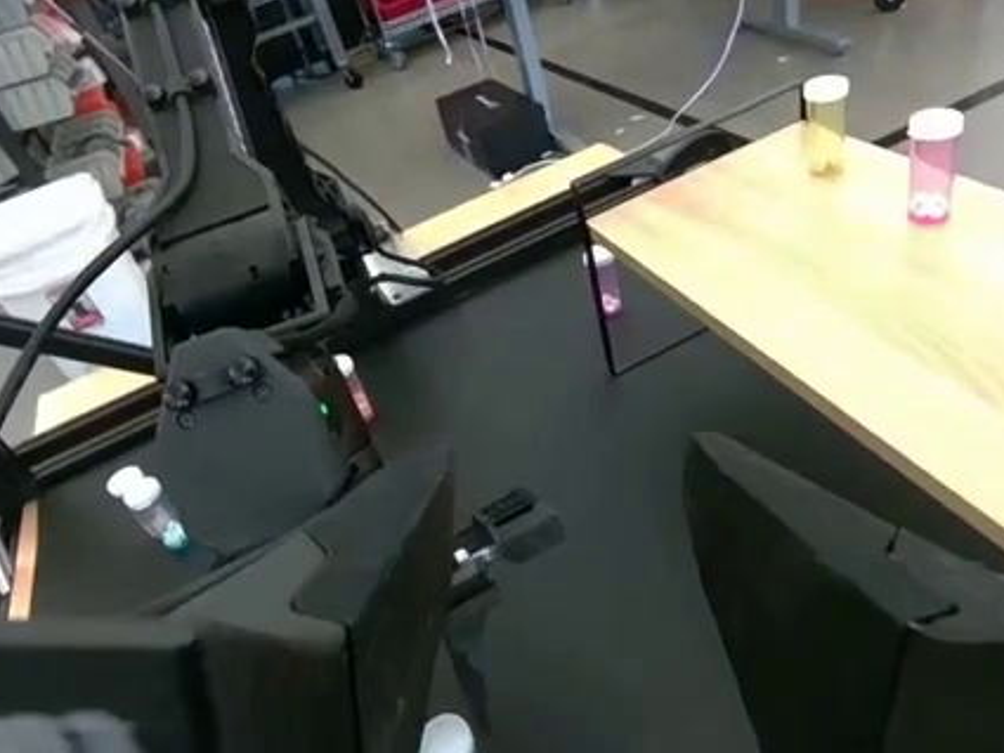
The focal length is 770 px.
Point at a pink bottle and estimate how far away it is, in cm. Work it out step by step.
Pixel: (934, 128)
Opposite edges: (935, 109), (935, 223)
Size in the image = 223 − 109 = 114 px
Physical size ≈ 6.5 cm
Depth = focal length × physical size ÷ size in the image = 770 × 6.5 ÷ 114 = 43.9 cm
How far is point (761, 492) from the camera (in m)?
0.08
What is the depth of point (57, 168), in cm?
242.0
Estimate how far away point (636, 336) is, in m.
0.66
